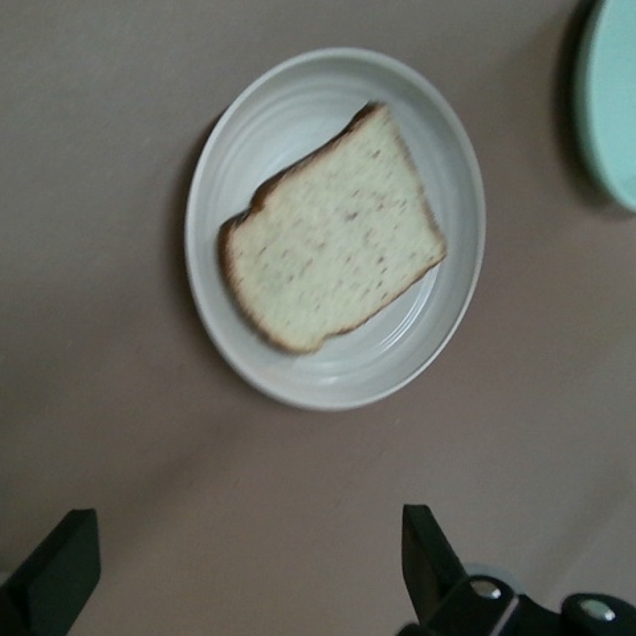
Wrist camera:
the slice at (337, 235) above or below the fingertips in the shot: above
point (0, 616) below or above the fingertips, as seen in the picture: below
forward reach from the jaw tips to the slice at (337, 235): 14 centimetres
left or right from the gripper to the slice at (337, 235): right
